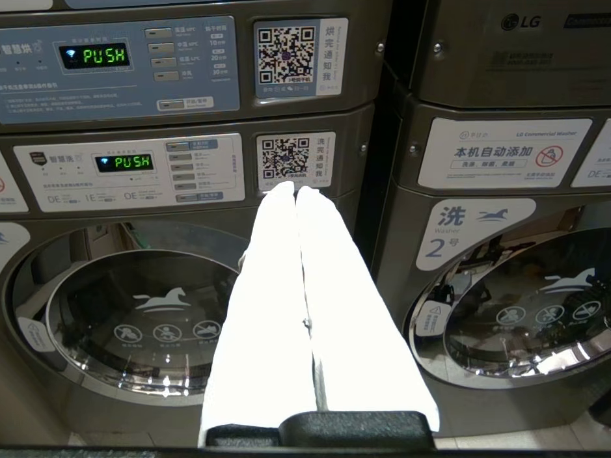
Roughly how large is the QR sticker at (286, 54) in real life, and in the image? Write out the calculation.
Real size: about 6.3 cm
Opposite edges: (258, 54), (315, 54)
Size in the image = 315 - 258 = 57 px
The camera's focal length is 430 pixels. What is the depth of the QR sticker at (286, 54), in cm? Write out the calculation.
Distance = focal length * real size / size in the image = 430 * 6.3 / 57 = 47.5 cm
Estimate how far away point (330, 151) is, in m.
0.564
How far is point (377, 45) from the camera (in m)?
0.490
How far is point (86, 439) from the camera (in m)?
1.125
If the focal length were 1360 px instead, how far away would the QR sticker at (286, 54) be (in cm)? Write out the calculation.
Distance = focal length * real size / size in the image = 1360 * 6.3 / 57 = 150.3 cm
